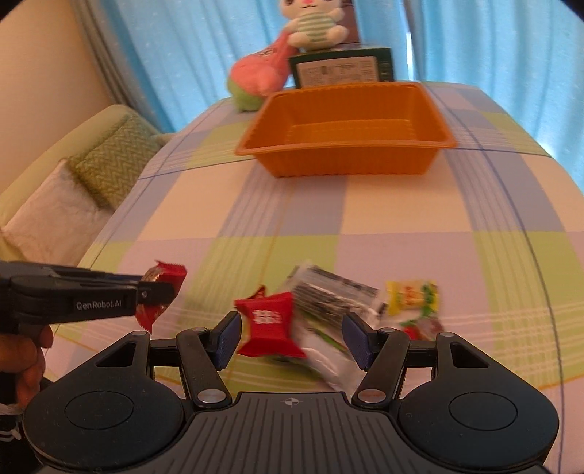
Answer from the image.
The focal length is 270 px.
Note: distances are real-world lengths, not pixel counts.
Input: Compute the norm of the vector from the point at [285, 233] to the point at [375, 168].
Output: approx. 0.142 meters
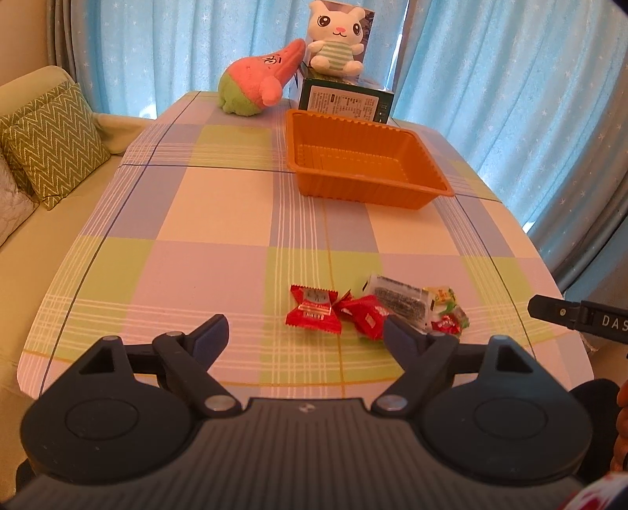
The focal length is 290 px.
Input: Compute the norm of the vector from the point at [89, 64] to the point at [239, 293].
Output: approx. 1.370 meters
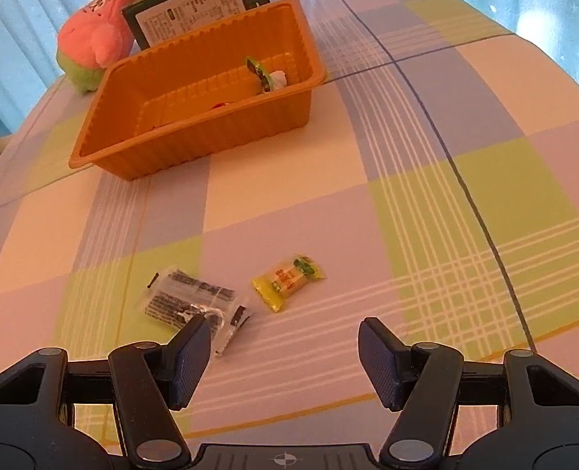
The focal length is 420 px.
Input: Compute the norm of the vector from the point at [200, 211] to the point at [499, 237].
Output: approx. 0.253 meters
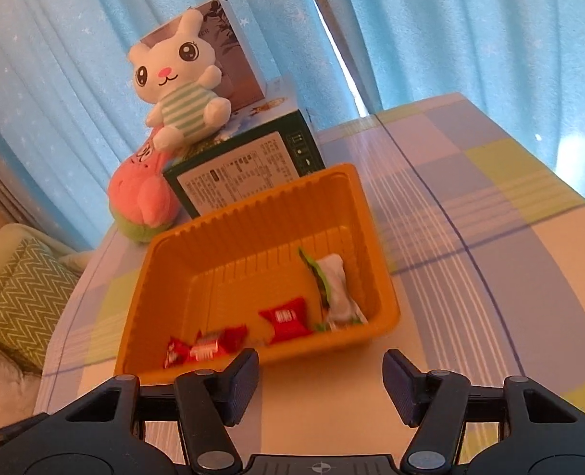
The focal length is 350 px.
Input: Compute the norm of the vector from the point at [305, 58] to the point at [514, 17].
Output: approx. 0.409 meters
